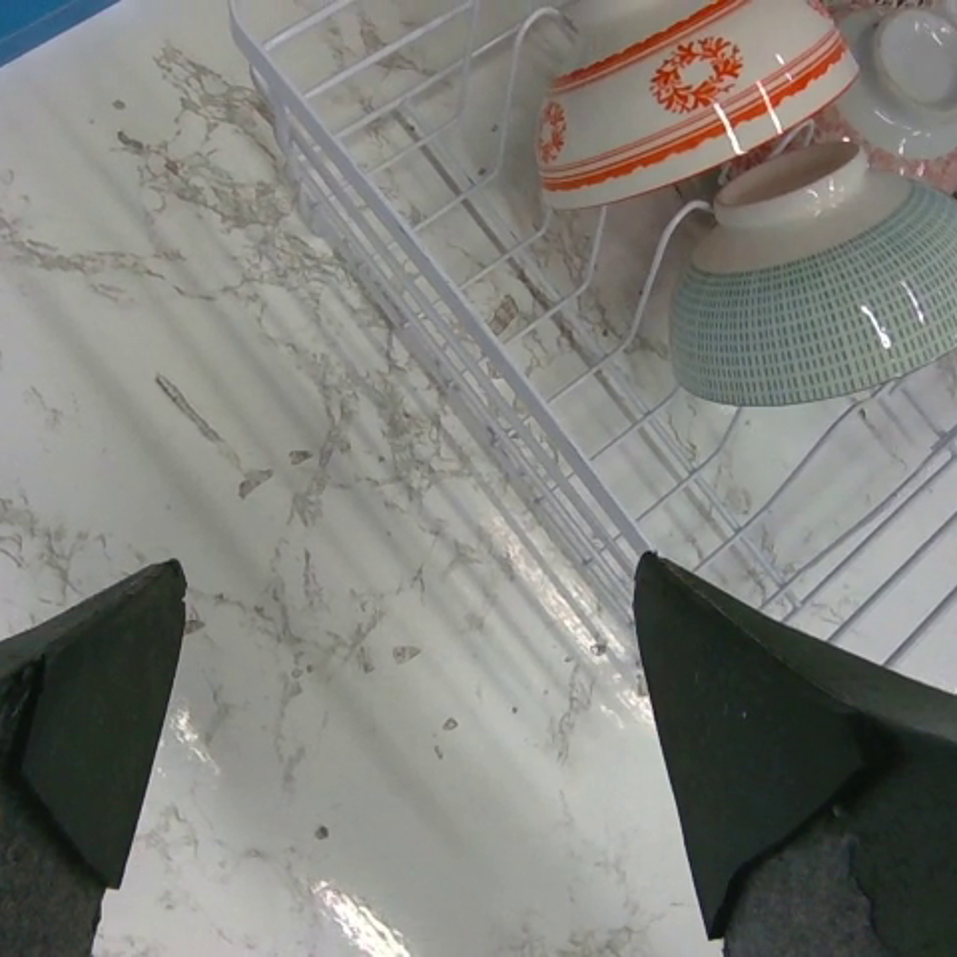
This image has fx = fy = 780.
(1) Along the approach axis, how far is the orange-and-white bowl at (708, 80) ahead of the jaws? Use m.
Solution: 0.17 meters
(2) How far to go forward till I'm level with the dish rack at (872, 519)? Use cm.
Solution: 14 centimeters
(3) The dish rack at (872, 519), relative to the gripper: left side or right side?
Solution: Right
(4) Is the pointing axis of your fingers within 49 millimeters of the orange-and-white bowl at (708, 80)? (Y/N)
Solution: N
